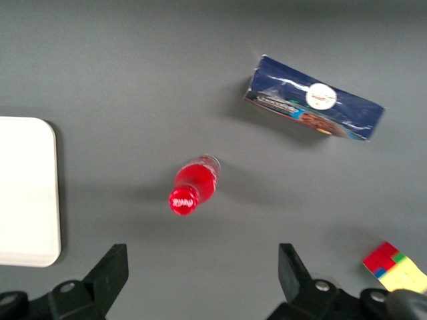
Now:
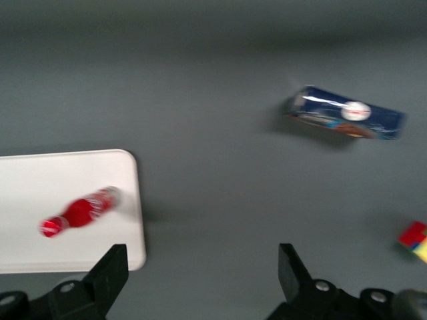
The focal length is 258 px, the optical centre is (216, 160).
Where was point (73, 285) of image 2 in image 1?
on the gripper
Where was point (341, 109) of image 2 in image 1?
[305, 93]
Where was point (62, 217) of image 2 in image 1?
out of view
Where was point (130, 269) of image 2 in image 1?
[40, 266]
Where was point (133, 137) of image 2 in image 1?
[55, 104]
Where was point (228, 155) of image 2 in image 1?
[170, 140]
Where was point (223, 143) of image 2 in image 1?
[165, 125]
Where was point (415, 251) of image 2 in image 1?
[381, 279]
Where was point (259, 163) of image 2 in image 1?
[207, 153]
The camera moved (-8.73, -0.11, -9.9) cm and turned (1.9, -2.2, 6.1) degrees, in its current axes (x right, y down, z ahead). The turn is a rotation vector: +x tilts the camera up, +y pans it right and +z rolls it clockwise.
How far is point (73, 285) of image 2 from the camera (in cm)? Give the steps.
In image 1: it moves with the camera, so can't triangulate
Estimated depth ≈ 10.0 cm
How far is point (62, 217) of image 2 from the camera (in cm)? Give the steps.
In image 1: out of view, so can't triangulate
Estimated depth ≈ 39.7 cm
